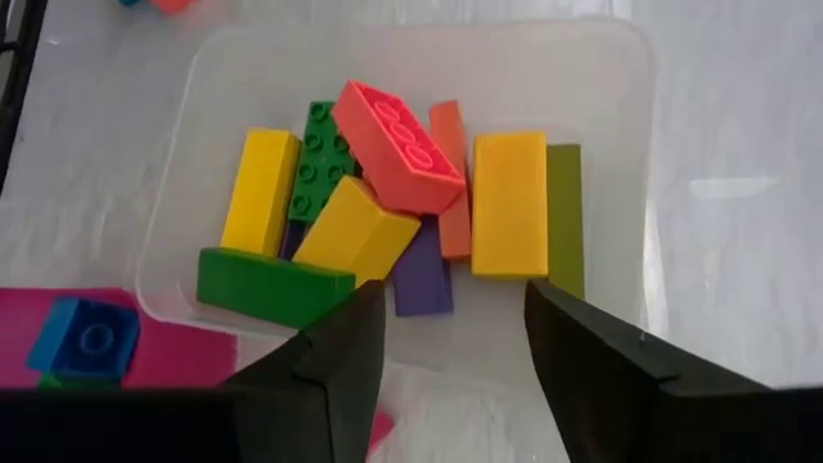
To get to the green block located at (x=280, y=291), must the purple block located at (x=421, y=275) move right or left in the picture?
left
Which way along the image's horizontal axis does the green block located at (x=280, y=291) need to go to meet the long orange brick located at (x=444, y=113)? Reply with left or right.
right
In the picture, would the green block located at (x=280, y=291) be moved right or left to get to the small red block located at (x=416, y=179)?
right
